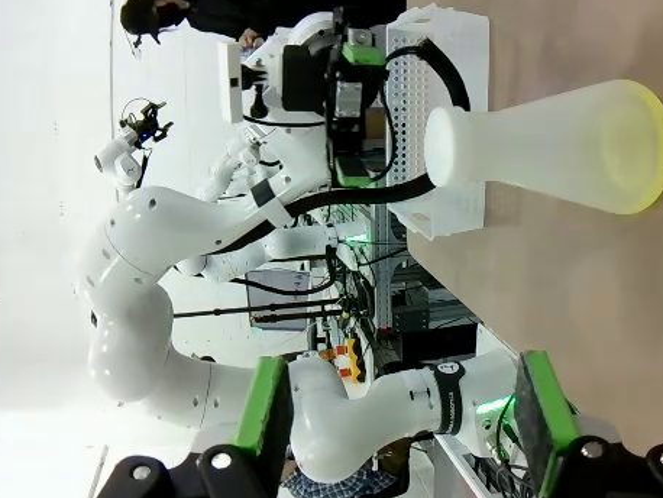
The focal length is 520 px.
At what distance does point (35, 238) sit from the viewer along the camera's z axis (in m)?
4.232

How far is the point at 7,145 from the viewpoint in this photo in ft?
13.117

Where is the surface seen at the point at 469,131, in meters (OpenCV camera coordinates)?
(0.083, -0.072, 0.305)

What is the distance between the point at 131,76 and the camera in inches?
160.28

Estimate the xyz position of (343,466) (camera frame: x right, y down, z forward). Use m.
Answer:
(0.013, 0.323, 0.736)

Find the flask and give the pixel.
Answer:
(546,146)

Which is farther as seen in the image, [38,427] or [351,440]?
[38,427]

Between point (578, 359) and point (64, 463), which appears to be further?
point (64, 463)

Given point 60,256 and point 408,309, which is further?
point 60,256

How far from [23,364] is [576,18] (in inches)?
212.05

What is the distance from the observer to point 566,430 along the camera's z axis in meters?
0.102

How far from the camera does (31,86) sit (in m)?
3.920

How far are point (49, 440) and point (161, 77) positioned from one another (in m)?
3.239

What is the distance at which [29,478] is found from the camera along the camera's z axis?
131.15 inches

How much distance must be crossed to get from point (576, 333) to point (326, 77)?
0.329 metres

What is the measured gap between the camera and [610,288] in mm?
405

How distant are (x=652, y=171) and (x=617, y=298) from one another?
0.128 metres

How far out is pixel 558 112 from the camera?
0.310 metres
